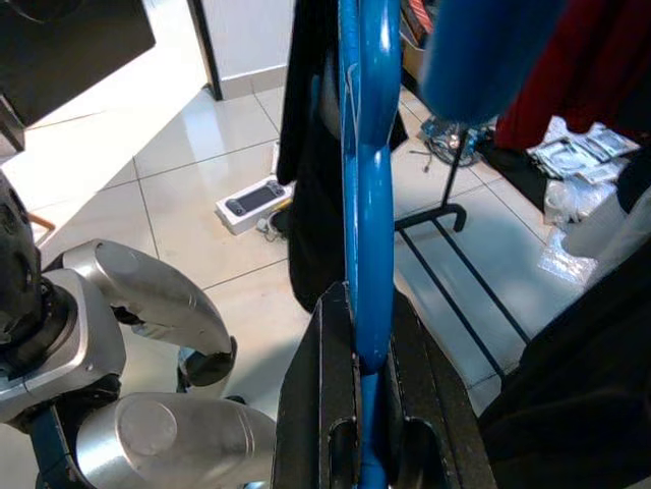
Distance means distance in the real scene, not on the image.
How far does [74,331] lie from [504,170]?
1265 mm

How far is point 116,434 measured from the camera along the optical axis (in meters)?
0.340

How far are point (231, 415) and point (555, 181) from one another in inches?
47.59

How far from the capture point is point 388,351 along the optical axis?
7.4 cm

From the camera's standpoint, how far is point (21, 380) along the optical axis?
1.071 ft

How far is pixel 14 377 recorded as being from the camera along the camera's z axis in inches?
12.85

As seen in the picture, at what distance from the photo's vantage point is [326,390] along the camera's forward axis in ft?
0.216

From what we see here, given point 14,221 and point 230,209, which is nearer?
point 14,221

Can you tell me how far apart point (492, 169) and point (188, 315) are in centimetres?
109.0

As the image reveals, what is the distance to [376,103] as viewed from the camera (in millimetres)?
68

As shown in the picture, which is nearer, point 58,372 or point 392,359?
point 392,359

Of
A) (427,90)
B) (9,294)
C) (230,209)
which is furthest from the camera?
(230,209)

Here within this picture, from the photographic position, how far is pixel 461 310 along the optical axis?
98.9cm

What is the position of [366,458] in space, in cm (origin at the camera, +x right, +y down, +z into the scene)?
(0.7, 3.9, 7.1)

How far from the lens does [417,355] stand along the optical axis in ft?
0.244

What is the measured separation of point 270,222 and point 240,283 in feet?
0.635

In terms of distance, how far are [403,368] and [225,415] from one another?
42.8cm

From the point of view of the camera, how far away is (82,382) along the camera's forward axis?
0.348 meters

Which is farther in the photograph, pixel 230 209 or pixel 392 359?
pixel 230 209

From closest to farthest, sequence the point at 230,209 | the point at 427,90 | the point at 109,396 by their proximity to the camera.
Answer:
the point at 427,90, the point at 109,396, the point at 230,209

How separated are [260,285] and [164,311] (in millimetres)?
635

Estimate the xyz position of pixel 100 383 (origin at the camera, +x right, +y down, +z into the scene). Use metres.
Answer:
(-0.205, 0.136, 0.372)

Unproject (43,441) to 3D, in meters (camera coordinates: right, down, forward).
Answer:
(-0.237, 0.174, 0.344)
